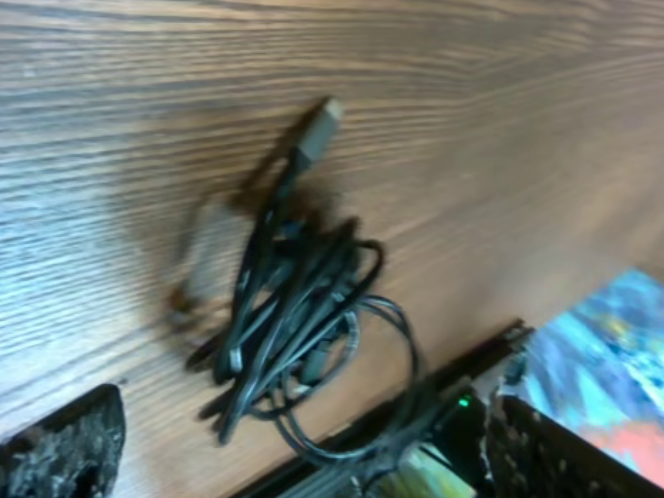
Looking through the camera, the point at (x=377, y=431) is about 40 centimeters away.
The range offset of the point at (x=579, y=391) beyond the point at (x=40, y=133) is 89 centimeters.
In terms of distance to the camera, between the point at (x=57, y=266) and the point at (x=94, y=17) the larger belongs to the point at (x=57, y=266).
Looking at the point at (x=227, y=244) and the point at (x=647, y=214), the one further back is the point at (x=647, y=214).
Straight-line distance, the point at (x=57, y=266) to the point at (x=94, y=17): 8 centimeters.
